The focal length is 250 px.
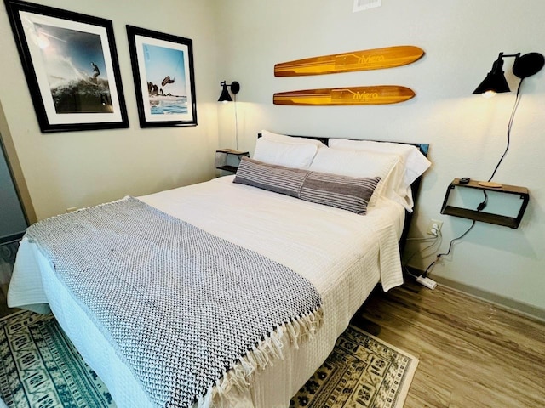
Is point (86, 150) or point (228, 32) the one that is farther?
point (228, 32)

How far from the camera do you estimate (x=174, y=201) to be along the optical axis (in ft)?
6.10

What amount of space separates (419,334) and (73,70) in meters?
3.18

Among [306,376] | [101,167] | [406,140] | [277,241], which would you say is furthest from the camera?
[101,167]

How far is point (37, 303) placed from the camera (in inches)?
56.9

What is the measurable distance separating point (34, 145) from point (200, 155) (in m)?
1.53

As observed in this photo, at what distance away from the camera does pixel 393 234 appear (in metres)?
1.59

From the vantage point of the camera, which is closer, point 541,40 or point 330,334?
point 330,334

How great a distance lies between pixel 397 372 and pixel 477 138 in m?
1.54

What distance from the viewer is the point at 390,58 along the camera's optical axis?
1833 mm

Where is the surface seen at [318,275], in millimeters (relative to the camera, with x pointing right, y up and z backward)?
(194, -300, -1041)

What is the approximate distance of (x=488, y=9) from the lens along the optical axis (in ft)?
4.84

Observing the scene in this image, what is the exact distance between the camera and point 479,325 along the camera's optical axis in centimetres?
163

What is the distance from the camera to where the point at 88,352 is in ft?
3.38

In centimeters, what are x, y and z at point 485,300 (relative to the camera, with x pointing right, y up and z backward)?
(158, -71, -184)

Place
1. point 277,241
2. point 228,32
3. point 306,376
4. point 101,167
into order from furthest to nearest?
point 228,32 → point 101,167 → point 277,241 → point 306,376

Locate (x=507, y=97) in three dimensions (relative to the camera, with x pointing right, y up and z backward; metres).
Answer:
(1.43, 0.65, -1.52)

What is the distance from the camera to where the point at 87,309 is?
0.90 metres

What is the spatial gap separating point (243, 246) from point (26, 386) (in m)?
1.27

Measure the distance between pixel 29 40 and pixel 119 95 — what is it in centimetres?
63

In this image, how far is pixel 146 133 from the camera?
2.57 metres

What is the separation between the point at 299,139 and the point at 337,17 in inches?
39.3

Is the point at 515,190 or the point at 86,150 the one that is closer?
the point at 515,190
